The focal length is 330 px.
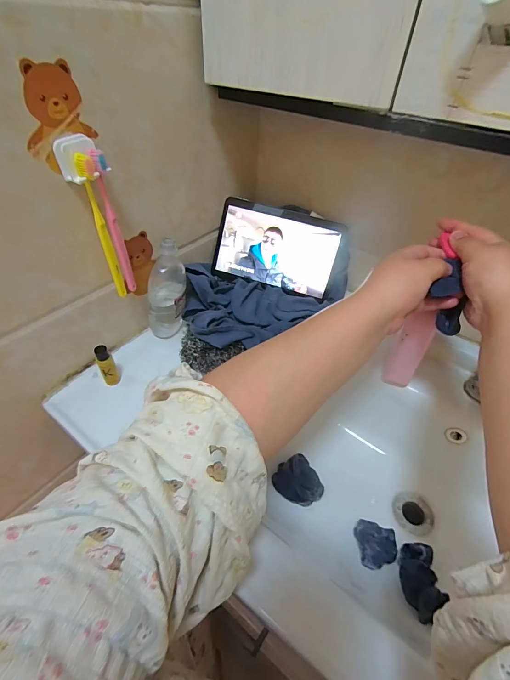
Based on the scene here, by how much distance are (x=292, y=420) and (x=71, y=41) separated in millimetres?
416

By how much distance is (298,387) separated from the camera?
305 mm

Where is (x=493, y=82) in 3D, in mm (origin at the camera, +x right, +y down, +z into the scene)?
(216, -233, 303)

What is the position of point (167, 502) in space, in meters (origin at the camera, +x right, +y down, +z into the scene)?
(-0.059, 0.110, 0.225)

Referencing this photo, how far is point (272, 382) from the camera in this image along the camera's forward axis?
0.30m

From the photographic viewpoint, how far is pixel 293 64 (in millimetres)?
380

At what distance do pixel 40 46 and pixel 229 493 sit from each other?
0.43 metres

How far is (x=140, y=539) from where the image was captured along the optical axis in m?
0.20

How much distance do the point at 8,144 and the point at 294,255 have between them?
1.366 feet

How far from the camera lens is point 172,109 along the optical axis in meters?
0.44

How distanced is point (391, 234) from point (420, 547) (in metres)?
0.46

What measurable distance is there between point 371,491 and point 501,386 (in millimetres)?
322

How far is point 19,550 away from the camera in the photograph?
0.17 meters

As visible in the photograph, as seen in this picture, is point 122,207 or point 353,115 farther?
point 122,207

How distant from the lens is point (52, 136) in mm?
347

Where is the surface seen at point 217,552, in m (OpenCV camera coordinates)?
(-0.029, 0.162, 0.254)

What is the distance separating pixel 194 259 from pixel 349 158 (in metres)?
0.30

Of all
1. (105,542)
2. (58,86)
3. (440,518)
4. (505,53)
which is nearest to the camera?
(105,542)

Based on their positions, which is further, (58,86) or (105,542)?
(58,86)

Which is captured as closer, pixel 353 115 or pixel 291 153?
pixel 353 115

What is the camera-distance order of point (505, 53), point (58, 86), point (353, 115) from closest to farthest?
point (505, 53), point (58, 86), point (353, 115)

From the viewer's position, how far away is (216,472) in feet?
0.82

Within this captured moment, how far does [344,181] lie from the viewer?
540 mm
